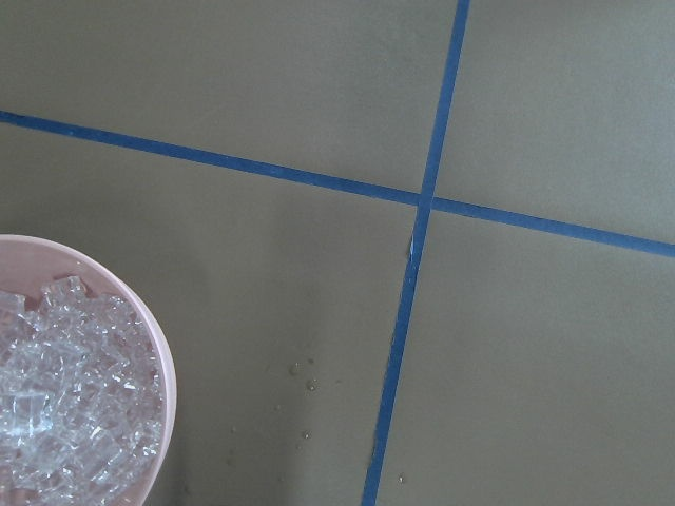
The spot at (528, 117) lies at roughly 39.5 cm from the camera.
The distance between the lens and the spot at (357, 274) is 37.9 cm.
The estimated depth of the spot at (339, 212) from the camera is 38.5 cm.
